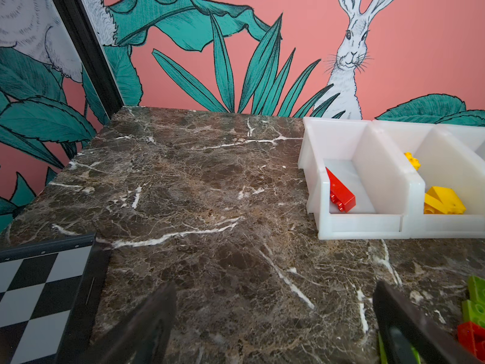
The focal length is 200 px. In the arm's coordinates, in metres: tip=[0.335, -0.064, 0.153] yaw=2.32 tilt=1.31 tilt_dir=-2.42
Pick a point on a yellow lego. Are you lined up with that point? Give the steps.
Yellow lego: at (445, 195)
Going straight down, the gripper lands at: (255, 358)
Error right in the picture ~ 0.272 m
Error up in the picture ~ 0.172 m
Picture right, in the arm's axes = (cos(yaw), sin(yaw)) = (cos(2.32), sin(2.32)) = (-0.681, 0.732)
Picture up, in the arm's axes = (-sin(yaw), cos(yaw)) = (-0.732, -0.681)
Move = error right * picture right + error up * picture up = 0.272 * (-0.681, 0.732) + 0.172 * (-0.732, -0.681) = (-0.311, 0.082) m
Target = tip + move = (0.335, -0.064) + (-0.311, 0.082) = (0.024, 0.018) m
Length of the move = sqrt((-0.311)**2 + 0.082**2) = 0.322 m
Lined up (within 0.02 m)? 0.322 >= 0.02, so no
